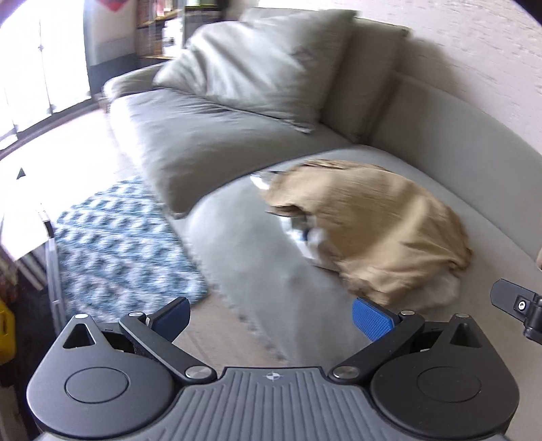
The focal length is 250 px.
Operator: Say whether the tan garment located at (373,231) sits closer to the lens than the blue patterned rug located at (122,244) does. Yes or no?
Robot: yes
Operator: The spot at (208,238) or the spot at (332,152), which one's closer?
Robot: the spot at (208,238)
Operator: How far away from the viewer does the spot at (125,252) sit? Use cm.
Robot: 76.7 cm
Operator: Need depth of the spot at (409,424) from the camera. Use cm.
Robot: 3.7 cm
Operator: Am I right that the spot at (71,174) is closer to the camera than the spot at (398,252), or not? Yes or no?
Robot: no
Operator: How far from the tan garment located at (373,231) is the spot at (398,252)? Use cm.
Robot: 4.1 cm
